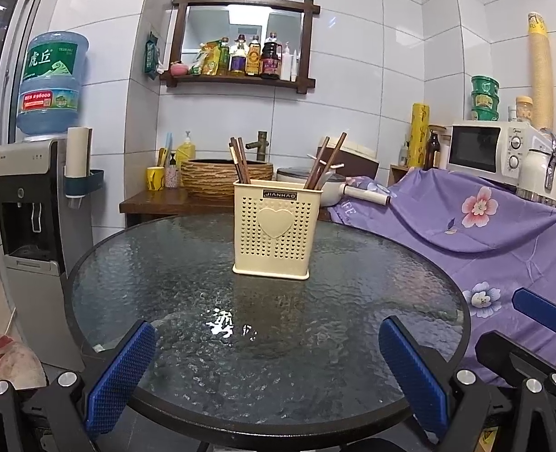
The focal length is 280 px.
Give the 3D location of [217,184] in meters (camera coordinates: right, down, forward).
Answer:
(-0.218, -0.153, 0.991)

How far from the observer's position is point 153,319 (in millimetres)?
323

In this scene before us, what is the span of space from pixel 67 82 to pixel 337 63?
4.198ft

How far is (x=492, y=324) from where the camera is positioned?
57.3 cm

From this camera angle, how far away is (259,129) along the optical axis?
4.463 ft

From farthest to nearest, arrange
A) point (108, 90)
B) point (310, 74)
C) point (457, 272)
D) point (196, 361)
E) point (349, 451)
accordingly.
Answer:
point (310, 74), point (108, 90), point (457, 272), point (349, 451), point (196, 361)

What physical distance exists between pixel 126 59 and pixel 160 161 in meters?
0.556

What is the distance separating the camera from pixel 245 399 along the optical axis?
223 millimetres

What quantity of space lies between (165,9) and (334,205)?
1281 millimetres

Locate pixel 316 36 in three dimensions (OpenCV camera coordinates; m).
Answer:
(0.218, -1.025, 1.246)

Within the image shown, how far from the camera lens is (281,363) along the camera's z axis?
0.913ft

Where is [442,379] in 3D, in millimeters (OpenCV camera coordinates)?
(52, 47, 66)

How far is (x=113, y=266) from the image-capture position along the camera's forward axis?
0.446 meters

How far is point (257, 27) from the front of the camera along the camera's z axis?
3.953ft

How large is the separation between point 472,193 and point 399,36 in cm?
109.6

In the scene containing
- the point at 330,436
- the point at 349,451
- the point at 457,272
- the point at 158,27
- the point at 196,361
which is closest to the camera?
the point at 330,436

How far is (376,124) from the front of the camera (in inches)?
56.09

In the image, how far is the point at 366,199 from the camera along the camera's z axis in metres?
1.009

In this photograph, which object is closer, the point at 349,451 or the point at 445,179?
the point at 349,451

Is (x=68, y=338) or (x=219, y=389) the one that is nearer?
(x=219, y=389)

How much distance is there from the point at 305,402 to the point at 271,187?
31.0cm

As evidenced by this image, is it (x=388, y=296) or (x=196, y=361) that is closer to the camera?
(x=196, y=361)

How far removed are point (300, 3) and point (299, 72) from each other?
1.394 ft
